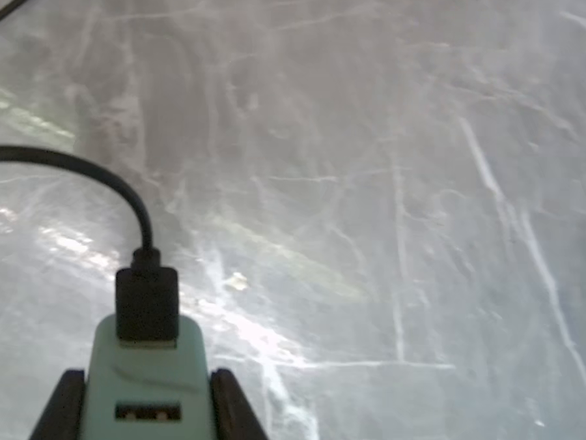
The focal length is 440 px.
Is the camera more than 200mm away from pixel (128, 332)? no
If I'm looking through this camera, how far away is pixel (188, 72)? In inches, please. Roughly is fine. Somewhere near 5in.
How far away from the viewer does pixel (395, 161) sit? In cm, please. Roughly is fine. Its depth is about 17cm.
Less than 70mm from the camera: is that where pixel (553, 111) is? no
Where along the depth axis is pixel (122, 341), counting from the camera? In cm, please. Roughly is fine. Its depth is about 9cm.
